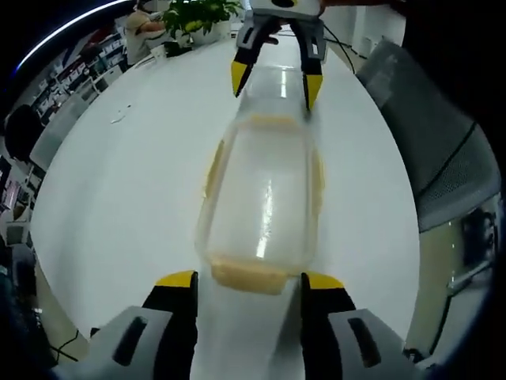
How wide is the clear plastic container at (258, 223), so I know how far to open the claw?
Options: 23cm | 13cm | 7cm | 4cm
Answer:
13cm
